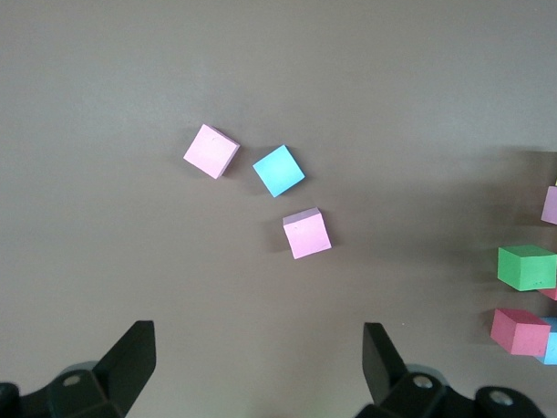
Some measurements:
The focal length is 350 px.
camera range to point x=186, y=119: 59 cm.
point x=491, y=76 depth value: 58 cm.
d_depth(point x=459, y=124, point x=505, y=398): 50 cm.
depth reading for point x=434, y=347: 67 cm.
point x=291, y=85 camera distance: 58 cm.
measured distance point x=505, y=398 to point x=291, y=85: 55 cm.
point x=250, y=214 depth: 62 cm.
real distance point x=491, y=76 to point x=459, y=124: 9 cm.
